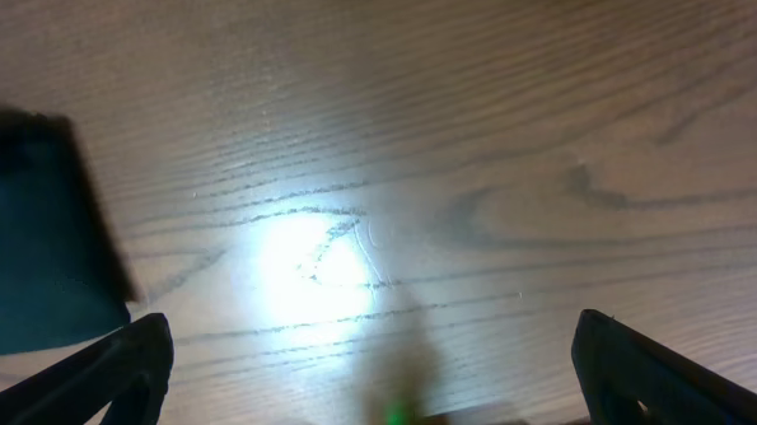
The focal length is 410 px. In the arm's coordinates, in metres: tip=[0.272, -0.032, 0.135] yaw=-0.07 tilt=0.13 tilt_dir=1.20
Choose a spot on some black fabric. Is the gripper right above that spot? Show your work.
Black fabric: at (48, 289)
Spot straight below the gripper: (360, 177)
Error right in the picture ≈ -0.191 m
Error up in the picture ≈ -0.070 m
Picture right, in the arm's axes = (cos(yaw), sin(yaw)) = (cos(-0.07), sin(-0.07)) = (0.998, -0.070)
Picture up, in the arm's axes = (-sin(yaw), cos(yaw)) = (0.070, 0.998)
Move = error right · picture right + error up · picture up = -0.191 · (0.998, -0.070) + (-0.070) · (0.070, 0.998) = (-0.196, -0.056) m
Goal = tip + move = (0.272, -0.032) + (-0.196, -0.056) = (0.076, -0.088) m
Distance to move = √((-0.196)² + (-0.056)²) = 0.204 m
Lined up (within 0.02 m)? 0.204 ≥ 0.02, so no
